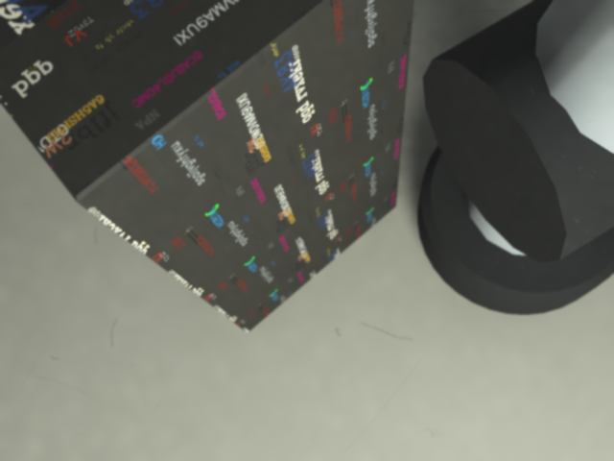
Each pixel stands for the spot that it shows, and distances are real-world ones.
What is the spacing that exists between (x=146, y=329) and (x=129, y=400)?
33 mm

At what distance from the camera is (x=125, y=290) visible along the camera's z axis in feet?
1.073

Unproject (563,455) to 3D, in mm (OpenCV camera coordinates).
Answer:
(111, 97, 285)

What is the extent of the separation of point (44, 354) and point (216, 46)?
0.764 feet

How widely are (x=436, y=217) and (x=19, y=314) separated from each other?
0.210 m

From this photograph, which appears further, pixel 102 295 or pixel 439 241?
pixel 102 295

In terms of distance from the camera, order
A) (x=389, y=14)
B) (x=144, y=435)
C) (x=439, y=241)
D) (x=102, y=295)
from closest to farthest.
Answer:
(x=389, y=14) → (x=439, y=241) → (x=144, y=435) → (x=102, y=295)

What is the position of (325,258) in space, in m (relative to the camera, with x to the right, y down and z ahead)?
(0.009, 0.013, 0.308)

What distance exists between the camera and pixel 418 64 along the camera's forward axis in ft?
1.139

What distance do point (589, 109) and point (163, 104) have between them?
0.099 metres

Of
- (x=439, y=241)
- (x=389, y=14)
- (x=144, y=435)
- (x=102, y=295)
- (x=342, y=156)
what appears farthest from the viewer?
(x=102, y=295)

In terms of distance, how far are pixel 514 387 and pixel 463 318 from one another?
1.47 inches

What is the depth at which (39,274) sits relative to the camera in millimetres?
334

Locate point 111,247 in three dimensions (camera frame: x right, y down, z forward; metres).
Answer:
(-0.099, 0.009, 0.335)

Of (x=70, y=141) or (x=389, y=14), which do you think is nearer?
(x=70, y=141)

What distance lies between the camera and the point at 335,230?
0.283 metres

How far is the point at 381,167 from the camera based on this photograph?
25.9cm

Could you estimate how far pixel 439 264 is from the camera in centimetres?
29.5

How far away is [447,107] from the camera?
8.08 inches

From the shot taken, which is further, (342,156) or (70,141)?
(342,156)

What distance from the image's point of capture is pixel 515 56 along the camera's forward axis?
0.572ft

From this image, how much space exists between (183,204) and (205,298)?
73 mm

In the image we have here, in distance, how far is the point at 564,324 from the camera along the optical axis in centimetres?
30.1
